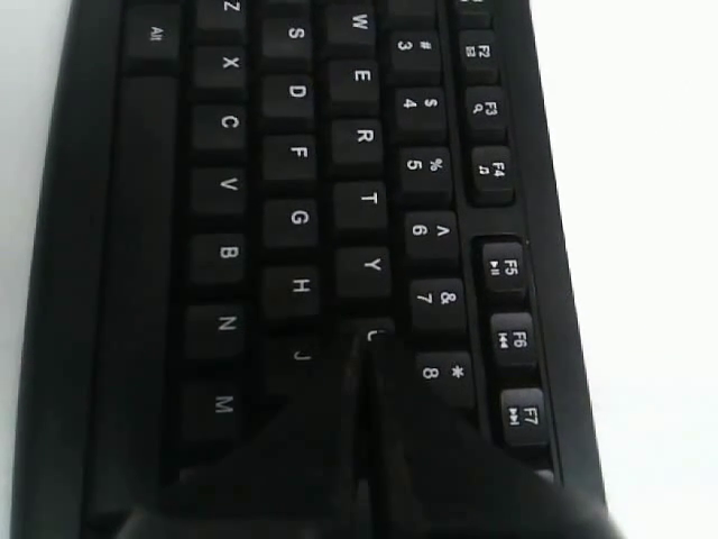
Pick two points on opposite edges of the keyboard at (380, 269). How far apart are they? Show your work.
Actual size ≈ 14.4 cm
Edge pixels: (34, 269), (568, 269)
Apparent size = 568 - 34 = 534 px
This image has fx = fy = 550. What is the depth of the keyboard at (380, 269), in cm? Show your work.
Depth = focal length · actual size / apparent size = 550 · 14.4 / 534 = 14.8 cm
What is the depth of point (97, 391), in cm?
13.5
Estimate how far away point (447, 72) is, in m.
0.166
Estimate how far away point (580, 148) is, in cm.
18.5
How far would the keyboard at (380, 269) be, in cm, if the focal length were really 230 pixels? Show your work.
Depth = focal length · actual size / apparent size = 230 · 14.4 / 534 = 6.2 cm
